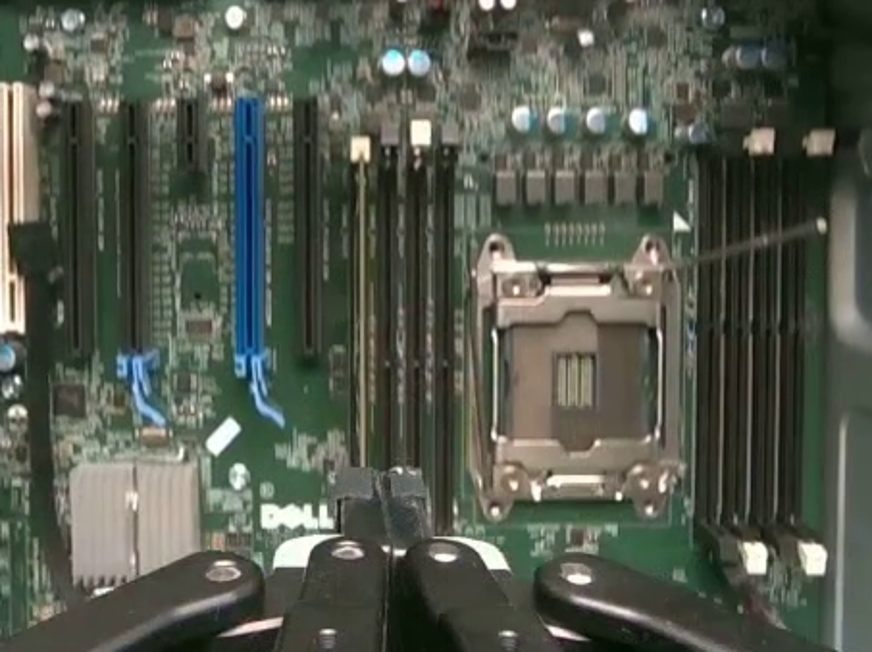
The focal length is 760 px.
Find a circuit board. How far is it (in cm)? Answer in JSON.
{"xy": [574, 93], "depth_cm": 27.2}
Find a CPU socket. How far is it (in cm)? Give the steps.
Location: (574, 354)
Edge pixels: (575, 264), (575, 501)
Span in the image = 501 - 264 = 237 px
True span ~ 8.5 cm
Depth = focal length * true span / span in the image = 760 * 8.5 / 237 = 27.3 cm
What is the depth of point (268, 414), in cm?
27.6
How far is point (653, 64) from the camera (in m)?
0.272
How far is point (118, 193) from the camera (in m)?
0.273
